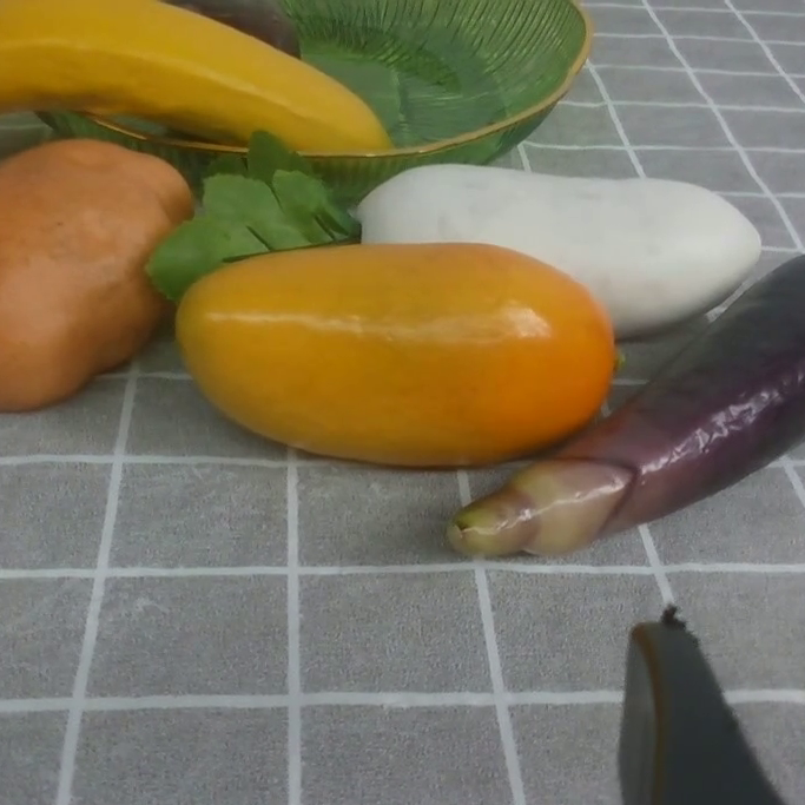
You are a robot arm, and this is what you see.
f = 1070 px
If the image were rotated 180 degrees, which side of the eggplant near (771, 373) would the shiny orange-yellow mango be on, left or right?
right
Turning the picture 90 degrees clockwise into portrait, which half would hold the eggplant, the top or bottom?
bottom
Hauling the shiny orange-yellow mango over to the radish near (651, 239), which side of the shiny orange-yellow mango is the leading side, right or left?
right
